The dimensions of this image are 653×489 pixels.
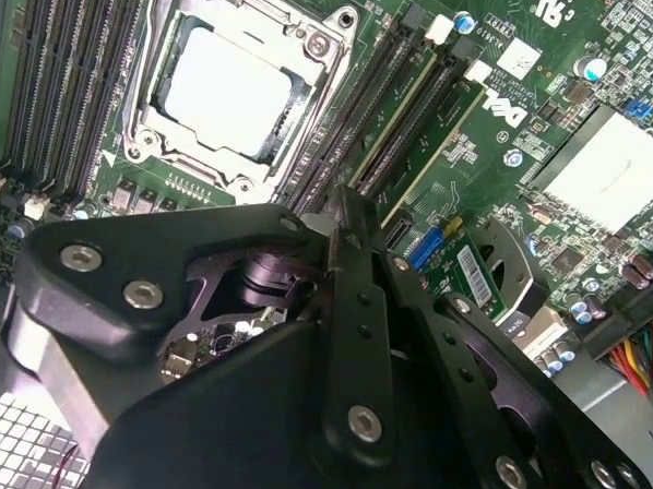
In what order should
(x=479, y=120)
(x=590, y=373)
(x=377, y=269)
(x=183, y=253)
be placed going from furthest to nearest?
(x=590, y=373)
(x=479, y=120)
(x=377, y=269)
(x=183, y=253)

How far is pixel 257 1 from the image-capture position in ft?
0.513

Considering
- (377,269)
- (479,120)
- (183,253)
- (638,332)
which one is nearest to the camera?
(183,253)

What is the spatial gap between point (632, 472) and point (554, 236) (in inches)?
5.67

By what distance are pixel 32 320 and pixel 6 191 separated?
16.0 centimetres

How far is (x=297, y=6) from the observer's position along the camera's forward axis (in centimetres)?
15.9

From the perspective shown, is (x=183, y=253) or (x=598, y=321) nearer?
(x=183, y=253)

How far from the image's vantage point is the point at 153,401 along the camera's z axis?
2.41 inches

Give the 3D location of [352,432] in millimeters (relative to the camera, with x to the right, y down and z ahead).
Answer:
(4, 27, 63)

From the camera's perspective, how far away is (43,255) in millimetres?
69

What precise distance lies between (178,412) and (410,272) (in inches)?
3.40

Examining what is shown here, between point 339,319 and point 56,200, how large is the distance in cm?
17.4

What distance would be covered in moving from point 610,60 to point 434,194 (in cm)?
8.6

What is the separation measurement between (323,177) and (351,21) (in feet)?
0.215

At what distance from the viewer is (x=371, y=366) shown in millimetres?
78

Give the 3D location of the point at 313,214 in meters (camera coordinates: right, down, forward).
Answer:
(-0.004, -0.010, 0.143)

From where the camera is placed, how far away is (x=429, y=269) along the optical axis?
0.202 meters

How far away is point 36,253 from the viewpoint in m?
0.069

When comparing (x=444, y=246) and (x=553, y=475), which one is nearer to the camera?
(x=553, y=475)

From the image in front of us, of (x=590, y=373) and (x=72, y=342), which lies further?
(x=590, y=373)

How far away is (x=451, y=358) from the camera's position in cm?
9.1

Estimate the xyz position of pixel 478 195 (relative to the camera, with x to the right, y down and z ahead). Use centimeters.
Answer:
(7.1, -2.3, 20.2)

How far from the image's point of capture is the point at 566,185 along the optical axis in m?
0.188
